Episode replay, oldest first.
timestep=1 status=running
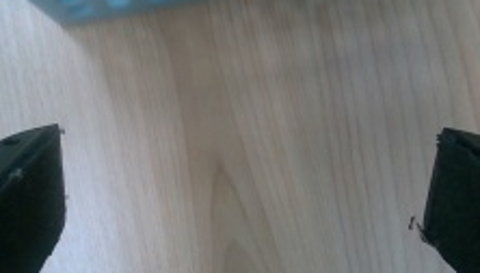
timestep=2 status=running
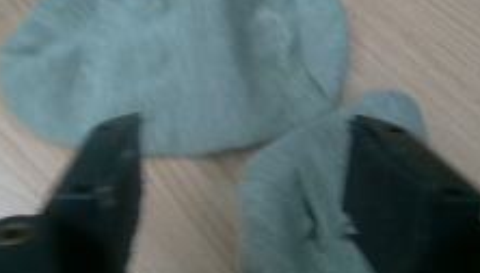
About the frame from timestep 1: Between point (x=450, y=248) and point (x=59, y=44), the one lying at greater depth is point (x=59, y=44).
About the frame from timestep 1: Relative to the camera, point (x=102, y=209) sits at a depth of 18.9 cm.
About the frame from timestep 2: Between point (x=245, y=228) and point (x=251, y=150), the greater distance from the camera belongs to point (x=251, y=150).
